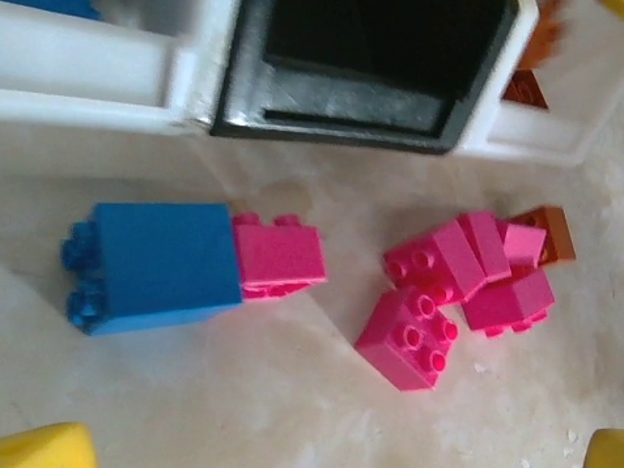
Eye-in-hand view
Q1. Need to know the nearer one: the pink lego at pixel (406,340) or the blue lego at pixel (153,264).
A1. The blue lego is closer to the camera.

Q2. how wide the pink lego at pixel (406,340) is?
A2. Maybe 4 centimeters.

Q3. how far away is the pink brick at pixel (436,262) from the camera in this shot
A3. The pink brick at pixel (436,262) sits about 21 centimeters away.

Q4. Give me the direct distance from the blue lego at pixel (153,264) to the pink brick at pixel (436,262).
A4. Straight line: 12 centimeters.

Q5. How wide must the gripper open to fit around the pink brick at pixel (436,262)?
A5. Looks like 3 centimeters.

